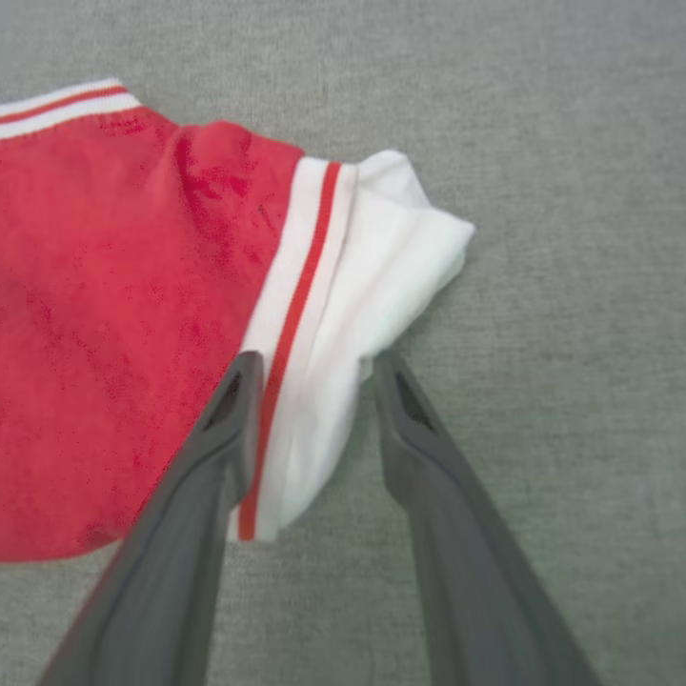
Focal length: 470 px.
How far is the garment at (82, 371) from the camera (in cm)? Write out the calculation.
Physical span ≈ 15.6 cm
Edges: (77, 552), (90, 84)
Apparent span = √((90 − 77)² + (552 − 84)²) = 468 px
Distance from the camera = focal length × physical span ÷ apparent span = 470 × 15.6 ÷ 468 = 15.7 cm
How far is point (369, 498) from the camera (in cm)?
12.2
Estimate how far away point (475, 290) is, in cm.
13.3
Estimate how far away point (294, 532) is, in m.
0.122
